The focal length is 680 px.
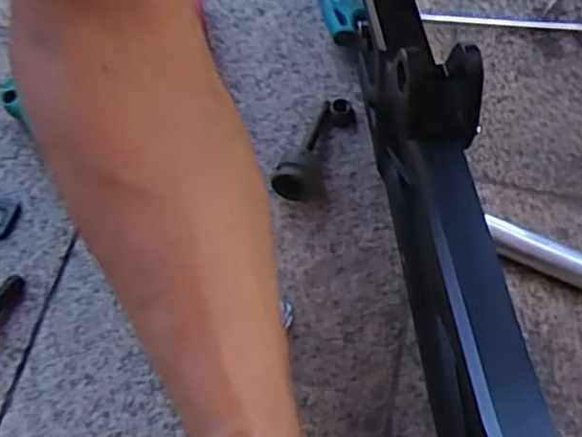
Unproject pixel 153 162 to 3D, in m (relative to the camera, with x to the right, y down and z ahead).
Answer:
(-0.055, -0.023, 0.285)

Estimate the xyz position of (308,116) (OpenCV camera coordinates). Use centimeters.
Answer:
(1.3, -6.8, 45.5)

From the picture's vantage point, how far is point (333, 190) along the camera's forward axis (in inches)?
16.94

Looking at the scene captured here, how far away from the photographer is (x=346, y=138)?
0.45 metres

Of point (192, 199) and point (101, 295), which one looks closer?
point (192, 199)

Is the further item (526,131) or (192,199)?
(526,131)

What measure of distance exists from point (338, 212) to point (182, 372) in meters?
0.16

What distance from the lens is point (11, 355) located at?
0.39 m

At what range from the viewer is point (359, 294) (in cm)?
39.7

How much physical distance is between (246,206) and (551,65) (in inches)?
10.98

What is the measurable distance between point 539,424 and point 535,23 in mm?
326

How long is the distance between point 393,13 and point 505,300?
0.18 meters

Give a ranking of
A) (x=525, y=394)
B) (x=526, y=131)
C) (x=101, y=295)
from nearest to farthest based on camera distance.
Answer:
(x=525, y=394), (x=101, y=295), (x=526, y=131)

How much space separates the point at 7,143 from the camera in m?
0.45

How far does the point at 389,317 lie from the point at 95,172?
190 millimetres

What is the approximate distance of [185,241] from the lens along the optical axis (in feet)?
0.96

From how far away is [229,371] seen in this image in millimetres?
294

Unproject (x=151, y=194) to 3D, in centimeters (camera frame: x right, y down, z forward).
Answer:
(-5.6, -1.0, 28.7)

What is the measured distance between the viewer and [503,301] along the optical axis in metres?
0.29

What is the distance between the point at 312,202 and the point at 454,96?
4.93 inches

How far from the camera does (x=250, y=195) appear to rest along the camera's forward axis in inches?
12.29

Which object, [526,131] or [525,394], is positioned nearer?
[525,394]

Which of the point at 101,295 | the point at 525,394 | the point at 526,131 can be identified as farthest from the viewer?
the point at 526,131
